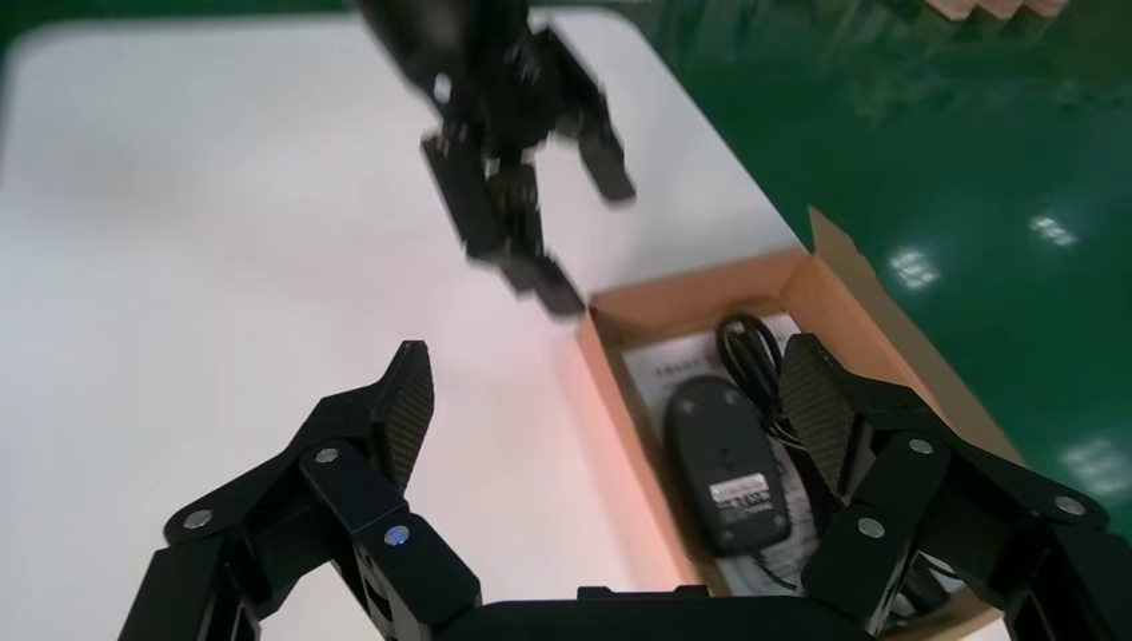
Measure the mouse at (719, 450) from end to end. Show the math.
Real size: about 11.5 cm
Edges: (690, 378), (759, 548)
Size in the image = sqrt((759 - 690)^2 + (548 - 378)^2) = 183 px
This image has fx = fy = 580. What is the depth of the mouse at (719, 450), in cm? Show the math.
Distance from the camera = focal length * real size / size in the image = 580 * 11.5 / 183 = 36.4 cm
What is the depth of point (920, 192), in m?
1.85
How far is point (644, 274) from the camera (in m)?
0.47
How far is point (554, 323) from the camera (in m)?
0.43
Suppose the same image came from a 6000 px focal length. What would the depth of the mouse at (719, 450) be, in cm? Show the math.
Distance from the camera = focal length * real size / size in the image = 6000 * 11.5 / 183 = 377.0 cm
